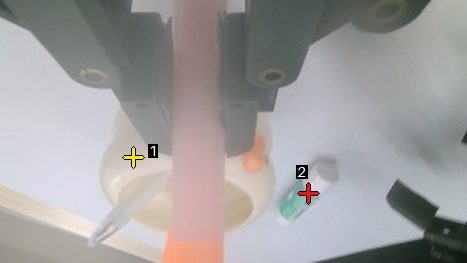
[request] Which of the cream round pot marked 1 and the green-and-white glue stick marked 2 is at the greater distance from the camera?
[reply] The green-and-white glue stick.
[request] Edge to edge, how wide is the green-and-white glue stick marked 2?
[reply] 26 mm.
